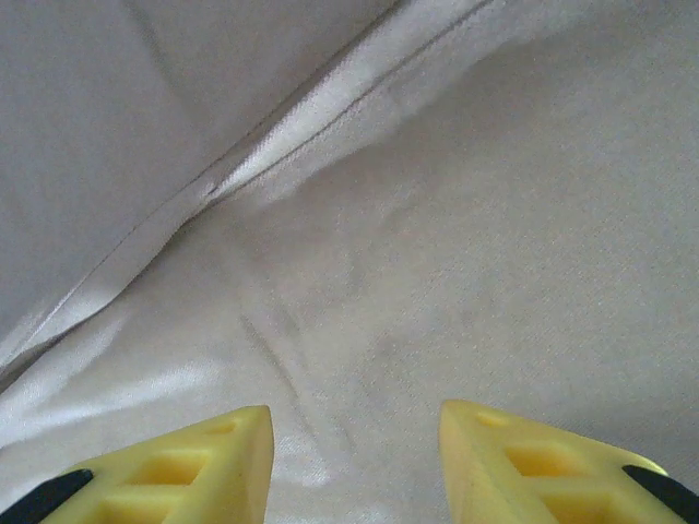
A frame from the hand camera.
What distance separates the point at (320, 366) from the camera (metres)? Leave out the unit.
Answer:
0.199
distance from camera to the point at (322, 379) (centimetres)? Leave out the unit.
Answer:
20.0
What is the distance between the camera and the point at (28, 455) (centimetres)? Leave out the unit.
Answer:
33.9
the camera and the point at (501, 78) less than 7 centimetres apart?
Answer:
No
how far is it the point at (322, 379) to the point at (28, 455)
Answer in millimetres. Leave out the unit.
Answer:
300
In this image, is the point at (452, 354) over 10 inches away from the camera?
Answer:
No
